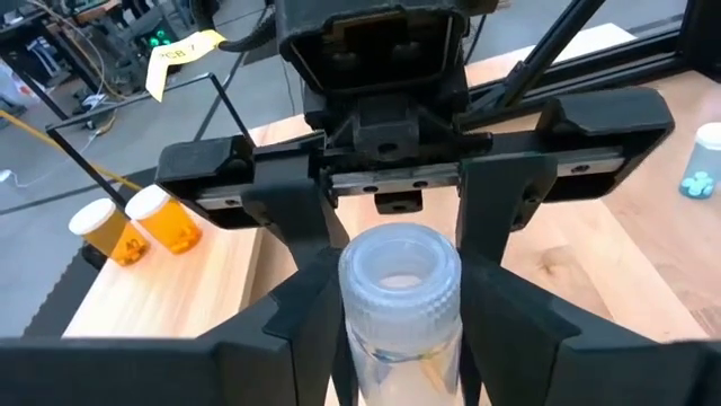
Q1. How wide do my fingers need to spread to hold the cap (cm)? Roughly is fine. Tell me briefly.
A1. 3 cm or so.

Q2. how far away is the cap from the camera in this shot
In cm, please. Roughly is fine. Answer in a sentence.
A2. I'd estimate 9 cm.

